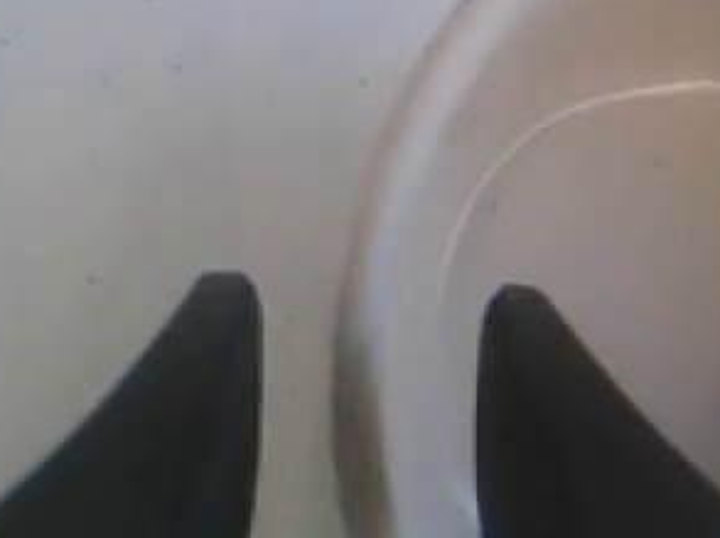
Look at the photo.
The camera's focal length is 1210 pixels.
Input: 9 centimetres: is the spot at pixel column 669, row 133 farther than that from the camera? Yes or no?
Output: Yes
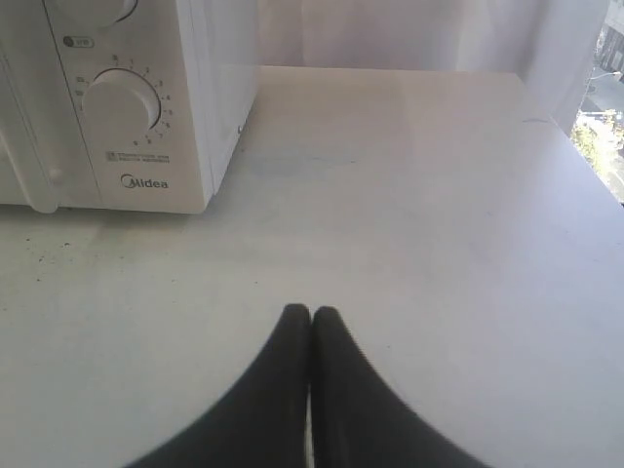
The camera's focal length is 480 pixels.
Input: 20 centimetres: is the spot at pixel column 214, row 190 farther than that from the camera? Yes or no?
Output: Yes
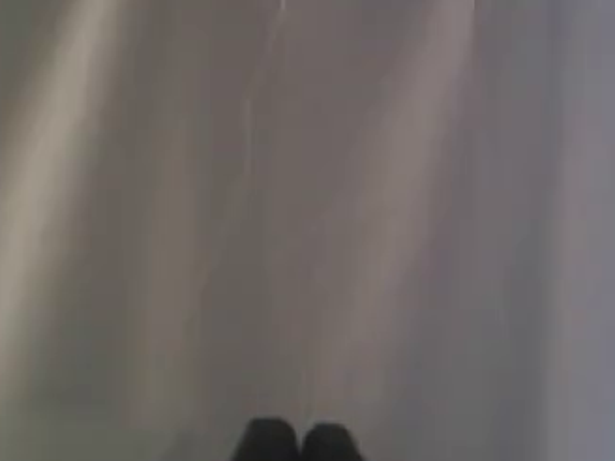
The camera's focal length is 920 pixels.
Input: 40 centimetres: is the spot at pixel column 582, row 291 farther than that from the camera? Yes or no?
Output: Yes
